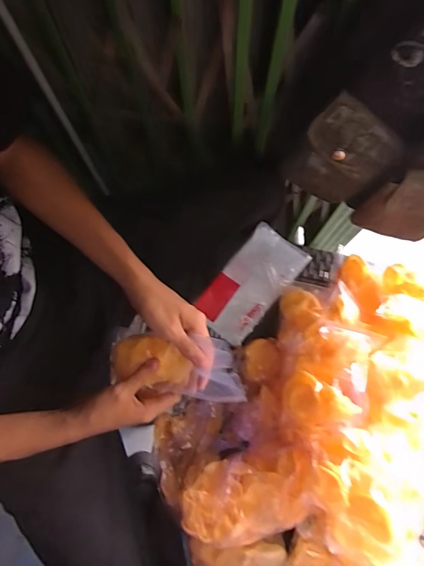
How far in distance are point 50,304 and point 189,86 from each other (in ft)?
1.281

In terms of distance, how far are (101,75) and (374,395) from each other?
632 mm

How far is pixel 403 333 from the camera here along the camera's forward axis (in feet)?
1.697

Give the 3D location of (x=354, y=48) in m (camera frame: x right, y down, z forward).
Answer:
(0.159, -0.261, 0.421)

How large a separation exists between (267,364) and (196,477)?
0.194 metres

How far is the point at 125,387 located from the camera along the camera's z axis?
0.439m

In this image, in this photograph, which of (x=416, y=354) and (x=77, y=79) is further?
(x=77, y=79)

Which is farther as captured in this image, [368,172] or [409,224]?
[409,224]

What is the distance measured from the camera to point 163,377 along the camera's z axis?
18.71 inches

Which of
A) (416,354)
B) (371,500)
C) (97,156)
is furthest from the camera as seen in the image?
(97,156)

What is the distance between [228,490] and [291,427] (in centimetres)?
12.0

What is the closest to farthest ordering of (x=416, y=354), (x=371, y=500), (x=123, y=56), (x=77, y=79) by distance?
(x=371, y=500)
(x=416, y=354)
(x=123, y=56)
(x=77, y=79)

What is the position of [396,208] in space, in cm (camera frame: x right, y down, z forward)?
(27.0, -10.9, 54.9)

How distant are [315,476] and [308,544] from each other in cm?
12.9

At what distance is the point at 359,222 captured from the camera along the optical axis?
591mm

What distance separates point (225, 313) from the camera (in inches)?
25.88

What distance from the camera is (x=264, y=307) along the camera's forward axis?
645 mm

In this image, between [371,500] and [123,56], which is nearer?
[371,500]

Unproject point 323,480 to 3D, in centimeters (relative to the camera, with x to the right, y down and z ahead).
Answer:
(14.1, 25.0, 47.7)

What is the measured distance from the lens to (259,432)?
1.828 ft

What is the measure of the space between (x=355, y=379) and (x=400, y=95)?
335 mm

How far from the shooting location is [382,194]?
0.537m

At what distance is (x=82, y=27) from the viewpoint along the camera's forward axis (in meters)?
0.538
